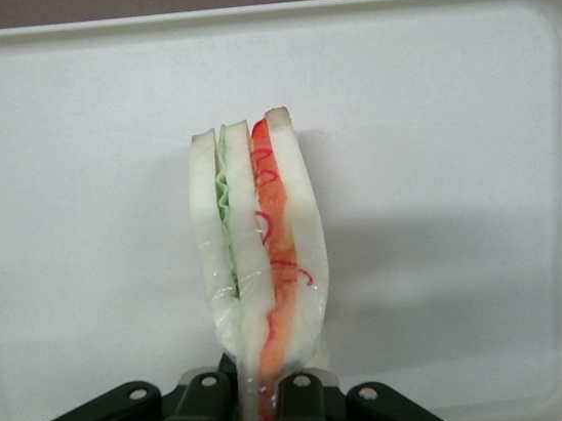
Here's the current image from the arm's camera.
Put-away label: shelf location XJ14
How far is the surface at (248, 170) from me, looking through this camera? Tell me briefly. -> The distance from the camera to the surface at (248, 170) is 0.161 m.
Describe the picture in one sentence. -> A black gripper holds a clear-wrapped sandwich with green and orange fillings over a white tray.
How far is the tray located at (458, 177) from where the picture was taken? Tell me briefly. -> The distance between the lens and the tray located at (458, 177) is 0.228 m.
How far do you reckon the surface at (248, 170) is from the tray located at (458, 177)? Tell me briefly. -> Between the surface at (248, 170) and the tray located at (458, 177), the distance is 0.135 m.
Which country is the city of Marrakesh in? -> Morocco
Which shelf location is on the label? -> XJ14
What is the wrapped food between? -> The black gripper's jaws
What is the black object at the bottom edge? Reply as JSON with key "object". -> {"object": "gripper"}
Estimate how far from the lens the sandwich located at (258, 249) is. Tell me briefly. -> The sandwich located at (258, 249) has a depth from the camera of 0.141 m.
